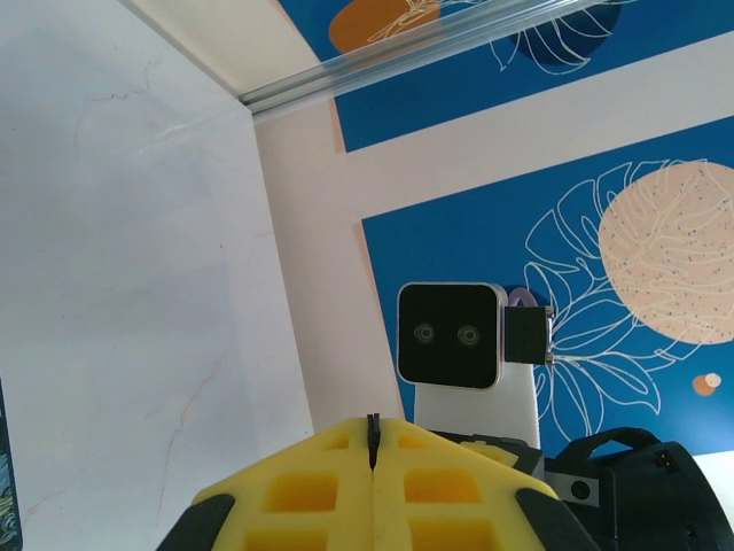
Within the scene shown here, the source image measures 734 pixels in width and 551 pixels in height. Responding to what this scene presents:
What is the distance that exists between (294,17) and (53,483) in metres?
0.565

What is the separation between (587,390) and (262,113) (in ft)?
2.128

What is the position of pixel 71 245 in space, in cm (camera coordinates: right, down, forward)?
(-21.9, -2.2, 33.0)

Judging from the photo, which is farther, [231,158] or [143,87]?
[231,158]

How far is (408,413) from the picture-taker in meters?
0.666

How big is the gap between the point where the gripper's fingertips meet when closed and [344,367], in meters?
0.606

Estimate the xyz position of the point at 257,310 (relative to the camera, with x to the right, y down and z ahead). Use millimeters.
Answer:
(-141, 46, 578)

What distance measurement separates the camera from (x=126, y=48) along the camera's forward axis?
1.469 feet

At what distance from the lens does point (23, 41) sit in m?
0.331

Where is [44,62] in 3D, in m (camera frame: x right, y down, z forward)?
(-0.250, -0.164, 0.345)

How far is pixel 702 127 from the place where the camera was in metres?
0.600

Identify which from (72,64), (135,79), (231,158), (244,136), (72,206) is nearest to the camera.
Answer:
(72,206)

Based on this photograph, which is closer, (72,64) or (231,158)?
(72,64)

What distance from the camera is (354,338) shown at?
2.265ft

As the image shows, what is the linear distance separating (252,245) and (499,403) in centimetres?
48.4

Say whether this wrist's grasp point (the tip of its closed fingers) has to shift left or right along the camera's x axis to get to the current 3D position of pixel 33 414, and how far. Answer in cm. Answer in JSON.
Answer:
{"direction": "left", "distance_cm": 20.6}

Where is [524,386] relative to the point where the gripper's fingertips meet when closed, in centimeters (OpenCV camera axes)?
(6.3, 1.1, 9.2)

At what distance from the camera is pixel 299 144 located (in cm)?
73.7

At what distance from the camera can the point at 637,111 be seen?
2.038 feet

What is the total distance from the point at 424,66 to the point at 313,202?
27.5cm

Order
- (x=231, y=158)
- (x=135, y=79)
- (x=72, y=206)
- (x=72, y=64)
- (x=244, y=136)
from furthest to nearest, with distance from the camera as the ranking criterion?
(x=244, y=136)
(x=231, y=158)
(x=135, y=79)
(x=72, y=64)
(x=72, y=206)

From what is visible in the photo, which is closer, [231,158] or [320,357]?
[231,158]

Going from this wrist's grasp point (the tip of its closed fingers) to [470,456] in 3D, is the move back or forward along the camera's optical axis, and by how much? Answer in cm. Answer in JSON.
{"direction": "back", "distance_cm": 2.1}

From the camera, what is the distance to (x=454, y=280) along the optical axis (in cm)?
66.7

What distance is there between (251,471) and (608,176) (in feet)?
2.228

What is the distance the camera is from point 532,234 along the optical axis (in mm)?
645

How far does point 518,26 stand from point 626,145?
0.235 meters
